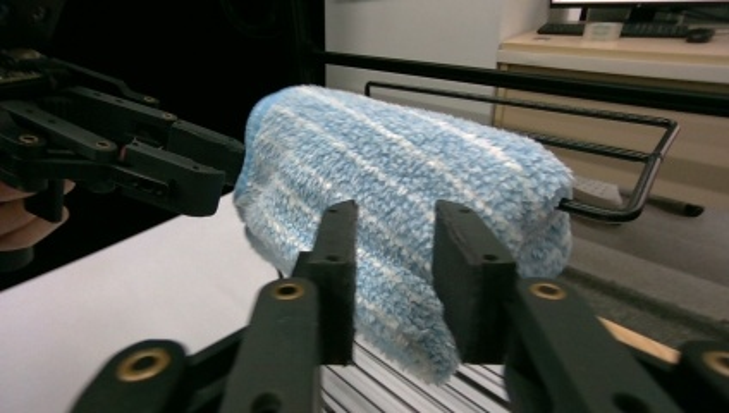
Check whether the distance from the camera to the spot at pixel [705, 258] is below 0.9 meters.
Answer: No
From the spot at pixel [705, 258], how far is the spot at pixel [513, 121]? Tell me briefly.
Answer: It comes to 0.88 meters.
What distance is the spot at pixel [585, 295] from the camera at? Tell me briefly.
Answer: That's 1.25 meters.
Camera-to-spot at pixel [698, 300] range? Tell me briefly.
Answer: It's 1.21 meters away.
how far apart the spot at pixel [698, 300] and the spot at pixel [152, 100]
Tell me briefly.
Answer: approx 1.61 meters
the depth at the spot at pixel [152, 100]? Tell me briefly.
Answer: Approximately 0.21 meters.
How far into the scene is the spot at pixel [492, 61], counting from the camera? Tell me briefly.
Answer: That's 1.29 meters.
